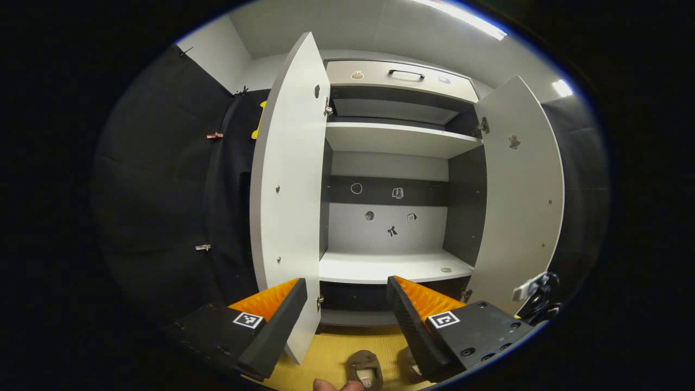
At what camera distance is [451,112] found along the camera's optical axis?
0.496 metres

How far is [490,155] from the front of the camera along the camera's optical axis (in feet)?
1.136

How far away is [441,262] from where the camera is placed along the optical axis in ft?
1.591

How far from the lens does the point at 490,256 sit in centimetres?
31.7

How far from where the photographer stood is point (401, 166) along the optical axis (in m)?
0.674

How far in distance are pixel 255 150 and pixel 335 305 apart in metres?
0.592

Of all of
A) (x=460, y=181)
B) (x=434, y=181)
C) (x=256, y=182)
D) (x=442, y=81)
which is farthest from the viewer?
(x=434, y=181)

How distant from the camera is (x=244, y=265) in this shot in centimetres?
83.6

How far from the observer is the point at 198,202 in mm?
665

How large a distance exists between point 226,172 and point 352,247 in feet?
2.718

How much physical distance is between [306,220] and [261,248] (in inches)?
6.18

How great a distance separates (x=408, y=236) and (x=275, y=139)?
2.135ft

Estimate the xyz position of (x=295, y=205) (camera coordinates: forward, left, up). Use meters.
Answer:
(0.253, 0.078, -0.013)

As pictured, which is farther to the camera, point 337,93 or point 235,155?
point 235,155

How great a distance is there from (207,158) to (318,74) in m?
0.844

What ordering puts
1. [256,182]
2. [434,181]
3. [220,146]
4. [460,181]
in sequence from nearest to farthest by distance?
1. [256,182]
2. [460,181]
3. [434,181]
4. [220,146]

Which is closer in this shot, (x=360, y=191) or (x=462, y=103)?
(x=462, y=103)

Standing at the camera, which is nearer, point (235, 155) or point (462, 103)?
point (462, 103)

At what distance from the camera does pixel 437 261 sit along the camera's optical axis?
501 mm

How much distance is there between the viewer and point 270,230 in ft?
0.577

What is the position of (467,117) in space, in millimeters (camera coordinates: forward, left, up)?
(439, -421, 322)

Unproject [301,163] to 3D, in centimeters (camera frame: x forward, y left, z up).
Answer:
(26.9, 7.4, 6.2)

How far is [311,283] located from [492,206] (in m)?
0.503
